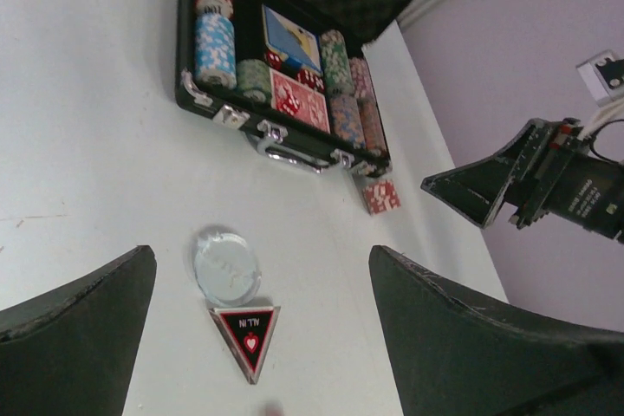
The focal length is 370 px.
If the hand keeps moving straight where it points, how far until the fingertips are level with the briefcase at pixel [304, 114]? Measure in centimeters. 27.2
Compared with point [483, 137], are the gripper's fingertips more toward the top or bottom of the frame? bottom
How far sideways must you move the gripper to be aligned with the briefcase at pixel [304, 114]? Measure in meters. right: 0.048
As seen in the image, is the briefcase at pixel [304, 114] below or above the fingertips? above
